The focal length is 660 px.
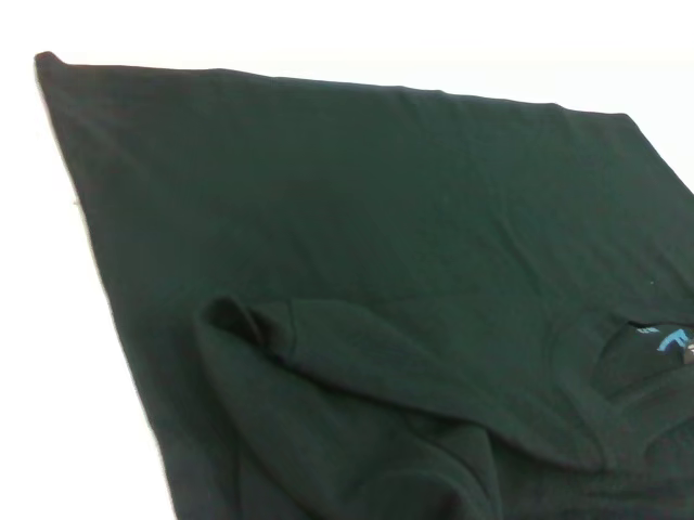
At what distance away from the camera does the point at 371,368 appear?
0.29 metres

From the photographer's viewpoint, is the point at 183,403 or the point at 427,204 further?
the point at 427,204

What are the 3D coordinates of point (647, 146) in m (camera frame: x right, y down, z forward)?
(0.282, -0.107, 0.610)

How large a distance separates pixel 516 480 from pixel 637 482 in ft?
0.24

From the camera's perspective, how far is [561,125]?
0.56m

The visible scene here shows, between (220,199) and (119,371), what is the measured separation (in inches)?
4.42

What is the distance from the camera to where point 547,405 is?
334mm

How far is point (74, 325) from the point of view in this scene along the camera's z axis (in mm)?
261

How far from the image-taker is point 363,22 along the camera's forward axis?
53.5 centimetres

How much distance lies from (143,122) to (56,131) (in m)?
0.05

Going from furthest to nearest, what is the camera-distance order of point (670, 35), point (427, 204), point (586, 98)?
point (670, 35) > point (586, 98) > point (427, 204)

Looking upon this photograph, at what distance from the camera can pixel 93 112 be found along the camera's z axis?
34.2 centimetres

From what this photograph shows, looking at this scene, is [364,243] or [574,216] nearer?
[364,243]

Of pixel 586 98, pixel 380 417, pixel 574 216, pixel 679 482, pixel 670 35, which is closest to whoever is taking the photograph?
pixel 380 417

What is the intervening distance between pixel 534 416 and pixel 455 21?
0.42 metres

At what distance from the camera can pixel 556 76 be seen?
631mm

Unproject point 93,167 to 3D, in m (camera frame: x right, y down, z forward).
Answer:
(-0.116, -0.046, 0.316)

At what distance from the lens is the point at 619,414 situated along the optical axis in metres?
0.35

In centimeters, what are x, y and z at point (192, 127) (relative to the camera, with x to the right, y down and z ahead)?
(-8.1, -7.6, 36.6)

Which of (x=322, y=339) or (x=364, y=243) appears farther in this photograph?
(x=364, y=243)

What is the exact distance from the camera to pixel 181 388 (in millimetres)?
259

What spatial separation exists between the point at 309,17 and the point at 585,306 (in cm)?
28.9

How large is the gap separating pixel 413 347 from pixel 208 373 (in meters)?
0.10
